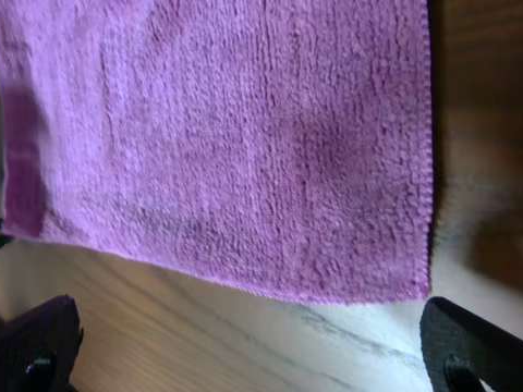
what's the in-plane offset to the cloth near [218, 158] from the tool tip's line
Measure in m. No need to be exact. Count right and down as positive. (-0.01, -0.02)
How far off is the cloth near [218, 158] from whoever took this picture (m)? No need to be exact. 0.16
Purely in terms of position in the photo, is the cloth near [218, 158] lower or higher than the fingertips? higher
